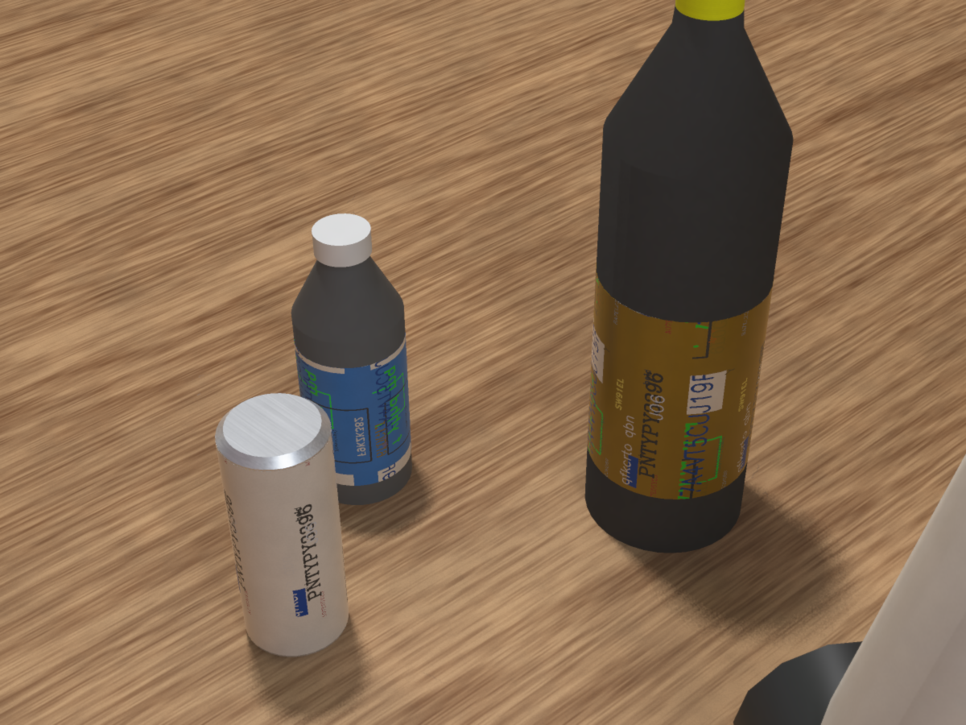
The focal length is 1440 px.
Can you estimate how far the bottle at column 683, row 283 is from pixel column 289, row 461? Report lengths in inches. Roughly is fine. Approximately 8 in.
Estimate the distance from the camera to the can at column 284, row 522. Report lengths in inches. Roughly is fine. 26 in, roughly.
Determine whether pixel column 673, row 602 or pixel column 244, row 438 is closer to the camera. Pixel column 244, row 438 is nearer.
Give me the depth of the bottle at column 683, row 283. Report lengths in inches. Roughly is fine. The depth is 26 in.
